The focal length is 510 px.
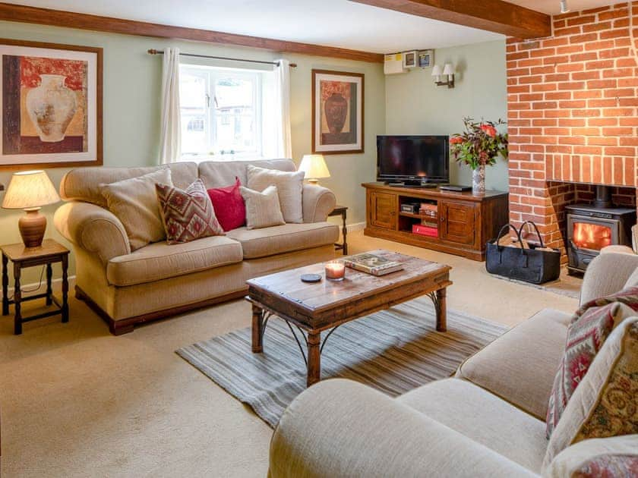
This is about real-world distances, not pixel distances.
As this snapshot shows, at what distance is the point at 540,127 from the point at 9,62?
14.2 ft

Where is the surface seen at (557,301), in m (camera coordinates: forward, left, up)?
(3.79, -1.78, -0.47)

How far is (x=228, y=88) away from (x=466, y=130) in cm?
265

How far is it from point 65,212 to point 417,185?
143 inches

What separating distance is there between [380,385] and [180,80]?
360 centimetres

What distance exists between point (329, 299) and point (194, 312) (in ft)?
4.75

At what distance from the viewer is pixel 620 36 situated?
388cm

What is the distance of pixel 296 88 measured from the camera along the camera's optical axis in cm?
561

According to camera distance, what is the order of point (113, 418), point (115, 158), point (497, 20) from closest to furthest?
point (113, 418)
point (497, 20)
point (115, 158)

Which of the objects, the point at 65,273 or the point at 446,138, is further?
the point at 446,138

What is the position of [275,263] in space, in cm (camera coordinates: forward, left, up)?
(401, 34, -19)

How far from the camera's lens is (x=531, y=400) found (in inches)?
61.9

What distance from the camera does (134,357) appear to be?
2920 mm

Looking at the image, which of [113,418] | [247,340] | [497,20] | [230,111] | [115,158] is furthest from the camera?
[230,111]

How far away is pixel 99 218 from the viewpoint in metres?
3.24

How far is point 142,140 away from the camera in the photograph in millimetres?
4543

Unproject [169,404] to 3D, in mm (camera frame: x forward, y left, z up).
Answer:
(2410, 709, -785)

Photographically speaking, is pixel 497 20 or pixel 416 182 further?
pixel 416 182

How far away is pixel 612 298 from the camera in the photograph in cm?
126

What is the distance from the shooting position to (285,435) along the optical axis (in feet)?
3.59

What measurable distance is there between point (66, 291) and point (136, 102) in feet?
6.16

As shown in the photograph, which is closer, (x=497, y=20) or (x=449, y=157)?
(x=497, y=20)

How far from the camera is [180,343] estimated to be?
123 inches
